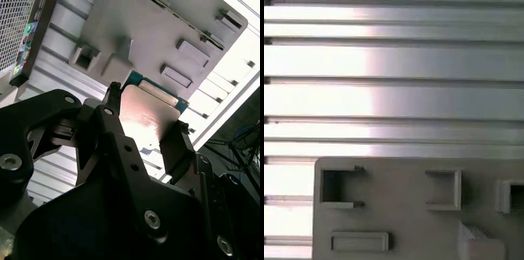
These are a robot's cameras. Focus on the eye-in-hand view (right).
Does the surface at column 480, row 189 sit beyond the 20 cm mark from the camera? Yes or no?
yes

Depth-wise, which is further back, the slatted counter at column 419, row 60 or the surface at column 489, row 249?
the slatted counter at column 419, row 60

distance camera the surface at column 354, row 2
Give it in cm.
43 cm

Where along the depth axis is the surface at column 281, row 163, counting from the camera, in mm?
412 mm

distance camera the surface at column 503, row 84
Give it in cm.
40 cm

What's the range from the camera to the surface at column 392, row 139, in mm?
403 mm

